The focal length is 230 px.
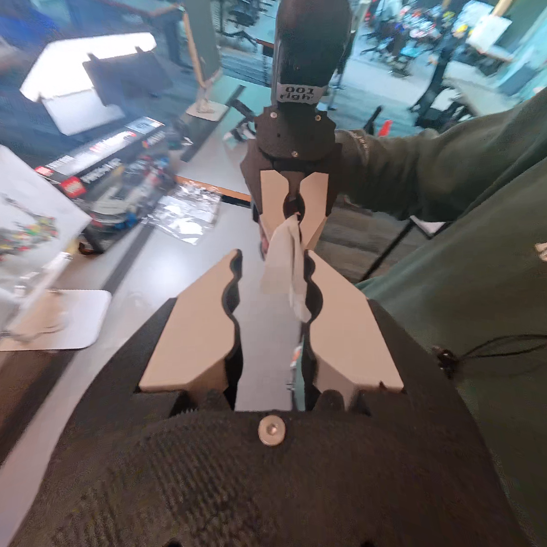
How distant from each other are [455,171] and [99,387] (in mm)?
435

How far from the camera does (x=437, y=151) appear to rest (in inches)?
13.39

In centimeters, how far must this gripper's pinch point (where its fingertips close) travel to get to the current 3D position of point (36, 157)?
285.8

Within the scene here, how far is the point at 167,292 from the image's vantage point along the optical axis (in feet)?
2.323

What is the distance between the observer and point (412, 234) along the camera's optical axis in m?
2.263

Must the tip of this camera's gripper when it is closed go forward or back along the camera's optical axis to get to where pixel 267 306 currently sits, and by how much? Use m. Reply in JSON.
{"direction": "forward", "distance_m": 0.589}

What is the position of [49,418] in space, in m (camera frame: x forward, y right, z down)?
(0.500, -0.487, 0.316)

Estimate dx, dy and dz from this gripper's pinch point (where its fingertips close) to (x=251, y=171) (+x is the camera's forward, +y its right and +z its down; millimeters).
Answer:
(53, -19, -77)

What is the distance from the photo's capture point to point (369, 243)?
2084mm

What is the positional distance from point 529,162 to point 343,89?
5.346 meters

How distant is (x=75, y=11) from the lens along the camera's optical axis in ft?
8.614

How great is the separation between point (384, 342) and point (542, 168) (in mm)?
285

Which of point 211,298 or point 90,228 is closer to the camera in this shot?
point 211,298

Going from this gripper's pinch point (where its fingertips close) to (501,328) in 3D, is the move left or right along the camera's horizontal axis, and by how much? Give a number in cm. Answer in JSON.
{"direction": "right", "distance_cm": 18.1}

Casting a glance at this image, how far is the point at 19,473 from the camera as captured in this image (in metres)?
0.448

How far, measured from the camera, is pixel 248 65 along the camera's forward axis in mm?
4064

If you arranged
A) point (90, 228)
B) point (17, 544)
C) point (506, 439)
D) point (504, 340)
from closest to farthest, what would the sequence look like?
point (17, 544) < point (506, 439) < point (504, 340) < point (90, 228)

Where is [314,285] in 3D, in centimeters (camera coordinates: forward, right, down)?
(10.2, 1.8, 0.5)

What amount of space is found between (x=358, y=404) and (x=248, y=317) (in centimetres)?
66.0

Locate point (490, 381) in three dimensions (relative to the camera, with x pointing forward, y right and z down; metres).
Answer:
(0.175, 0.166, 0.083)

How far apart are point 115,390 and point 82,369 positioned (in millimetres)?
685

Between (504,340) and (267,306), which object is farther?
(267,306)

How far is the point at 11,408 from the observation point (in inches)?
19.65

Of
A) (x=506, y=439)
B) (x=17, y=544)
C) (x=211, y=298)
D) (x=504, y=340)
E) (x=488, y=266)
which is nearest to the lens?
(x=17, y=544)

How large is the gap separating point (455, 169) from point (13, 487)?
93.9cm

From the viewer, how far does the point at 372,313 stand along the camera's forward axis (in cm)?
8.7
